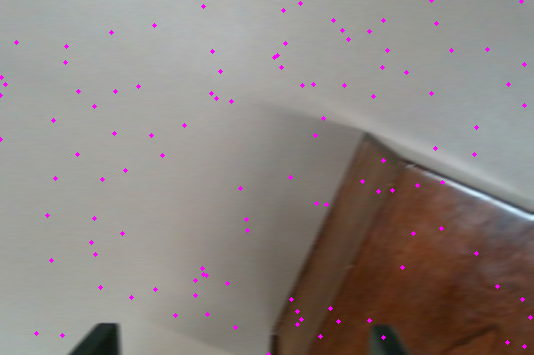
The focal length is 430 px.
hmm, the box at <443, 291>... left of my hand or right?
Right
